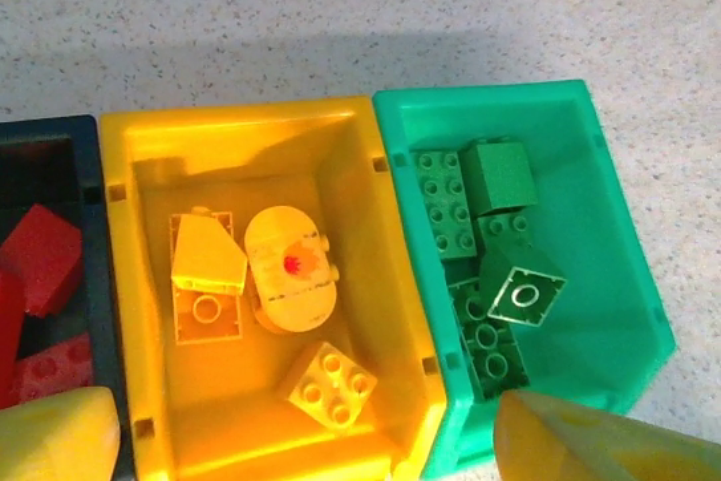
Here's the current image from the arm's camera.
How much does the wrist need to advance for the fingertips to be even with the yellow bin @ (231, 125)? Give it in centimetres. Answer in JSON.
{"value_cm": 14.8}
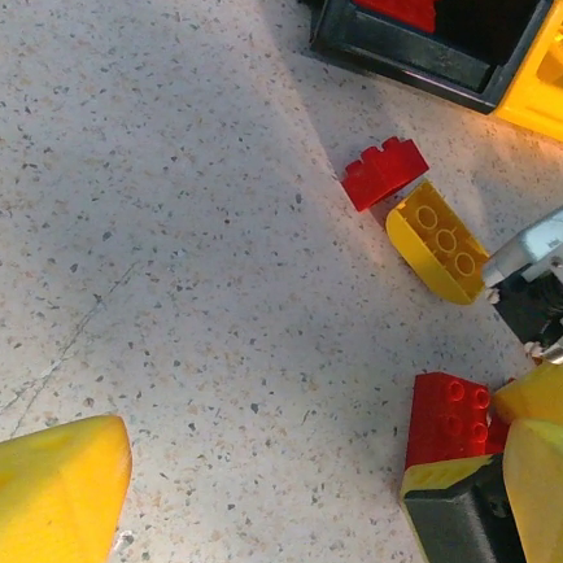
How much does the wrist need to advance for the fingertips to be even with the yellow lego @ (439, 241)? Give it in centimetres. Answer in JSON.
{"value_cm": 18.1}
